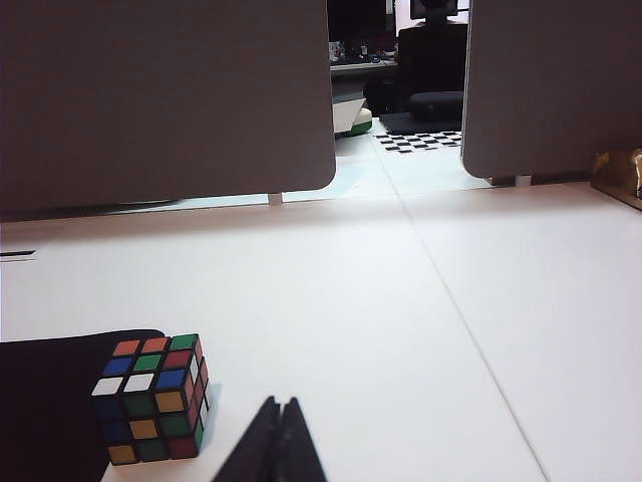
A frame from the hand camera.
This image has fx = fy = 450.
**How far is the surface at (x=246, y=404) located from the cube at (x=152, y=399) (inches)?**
around 3.2 inches

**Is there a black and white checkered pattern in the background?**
Yes, there is.

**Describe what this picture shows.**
A scrambled puzzle cube sits near a black object on a white table, with dark gripper tips at the bottom edge and grey divider panels behind.

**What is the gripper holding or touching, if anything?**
The gripper does not appear to be holding anything.

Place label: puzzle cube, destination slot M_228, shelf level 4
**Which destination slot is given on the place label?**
Slot M_228

